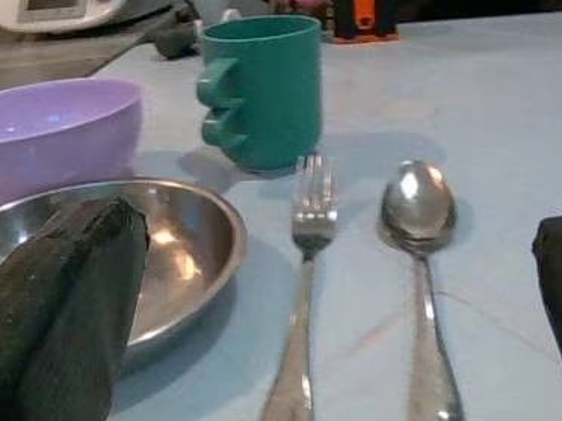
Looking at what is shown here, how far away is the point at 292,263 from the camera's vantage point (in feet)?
1.048

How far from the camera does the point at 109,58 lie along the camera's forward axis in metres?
0.798

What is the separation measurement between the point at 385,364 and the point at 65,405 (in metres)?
0.199

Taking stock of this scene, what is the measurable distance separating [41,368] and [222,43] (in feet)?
1.097

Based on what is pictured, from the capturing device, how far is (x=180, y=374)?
0.255 meters

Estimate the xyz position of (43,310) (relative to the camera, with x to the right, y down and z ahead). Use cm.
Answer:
(-2.6, 1.1, 6.7)

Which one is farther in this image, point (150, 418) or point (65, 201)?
point (65, 201)

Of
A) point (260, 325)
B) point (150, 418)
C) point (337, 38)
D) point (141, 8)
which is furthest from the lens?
point (141, 8)

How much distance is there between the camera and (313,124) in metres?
0.411

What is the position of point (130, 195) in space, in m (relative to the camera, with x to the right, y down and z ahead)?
(-0.086, -0.009, 0.352)

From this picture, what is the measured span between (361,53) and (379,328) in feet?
1.627

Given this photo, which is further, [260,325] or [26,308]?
[260,325]

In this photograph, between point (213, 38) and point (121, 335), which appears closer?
point (121, 335)

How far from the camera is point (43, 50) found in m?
0.879

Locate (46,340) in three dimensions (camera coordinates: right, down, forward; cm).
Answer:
(-2.5, 1.4, 6.5)

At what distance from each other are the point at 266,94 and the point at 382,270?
140 millimetres

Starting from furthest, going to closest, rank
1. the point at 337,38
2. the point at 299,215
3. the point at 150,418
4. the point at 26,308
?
1. the point at 337,38
2. the point at 299,215
3. the point at 150,418
4. the point at 26,308

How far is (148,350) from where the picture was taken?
0.241 m

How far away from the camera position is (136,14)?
97.9 centimetres

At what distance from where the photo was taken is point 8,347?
0.202 feet

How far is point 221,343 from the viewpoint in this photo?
27.0 centimetres

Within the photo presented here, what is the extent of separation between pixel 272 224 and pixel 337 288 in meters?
0.074

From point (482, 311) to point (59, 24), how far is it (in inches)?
33.01
